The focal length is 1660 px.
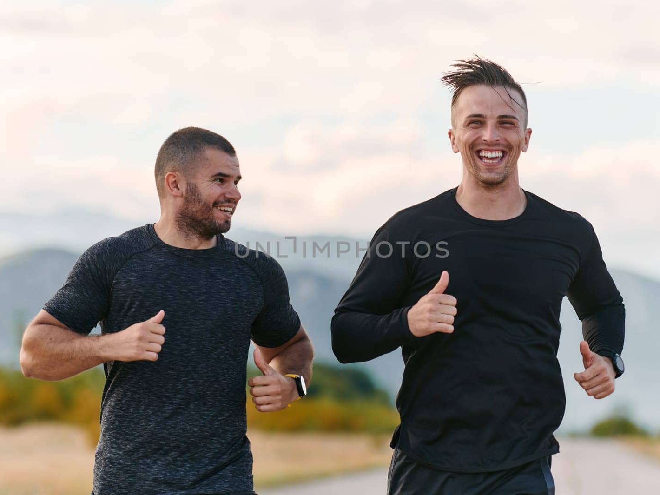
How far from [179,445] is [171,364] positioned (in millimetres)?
302

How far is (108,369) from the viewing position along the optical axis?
21.0 feet

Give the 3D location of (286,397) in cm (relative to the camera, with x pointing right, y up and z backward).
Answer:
(-17, -58, -639)

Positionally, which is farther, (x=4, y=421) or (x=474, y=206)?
(x=4, y=421)

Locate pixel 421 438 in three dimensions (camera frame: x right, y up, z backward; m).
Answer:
(0.35, -0.74, -6.44)

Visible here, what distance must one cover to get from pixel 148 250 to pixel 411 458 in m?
1.31

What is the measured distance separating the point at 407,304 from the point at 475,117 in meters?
0.80

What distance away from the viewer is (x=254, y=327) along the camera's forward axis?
6760 millimetres

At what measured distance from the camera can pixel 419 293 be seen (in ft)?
21.5

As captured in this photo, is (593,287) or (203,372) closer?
(203,372)

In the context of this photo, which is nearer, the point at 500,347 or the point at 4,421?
the point at 500,347

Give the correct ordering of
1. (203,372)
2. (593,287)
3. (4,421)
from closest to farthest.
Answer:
(203,372)
(593,287)
(4,421)

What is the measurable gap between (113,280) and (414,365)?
124 cm

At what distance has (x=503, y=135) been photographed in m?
6.59

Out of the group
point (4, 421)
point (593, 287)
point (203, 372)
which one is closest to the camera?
point (203, 372)

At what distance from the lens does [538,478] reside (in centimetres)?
631

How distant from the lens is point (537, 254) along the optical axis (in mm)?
6651

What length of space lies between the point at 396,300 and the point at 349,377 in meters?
16.8

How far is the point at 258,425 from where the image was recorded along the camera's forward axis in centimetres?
2327

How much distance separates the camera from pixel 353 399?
933 inches

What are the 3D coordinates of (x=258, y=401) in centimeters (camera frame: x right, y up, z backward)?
(-27, -57, -620)

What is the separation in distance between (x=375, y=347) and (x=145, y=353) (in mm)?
1090

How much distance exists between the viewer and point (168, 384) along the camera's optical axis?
6.14 metres
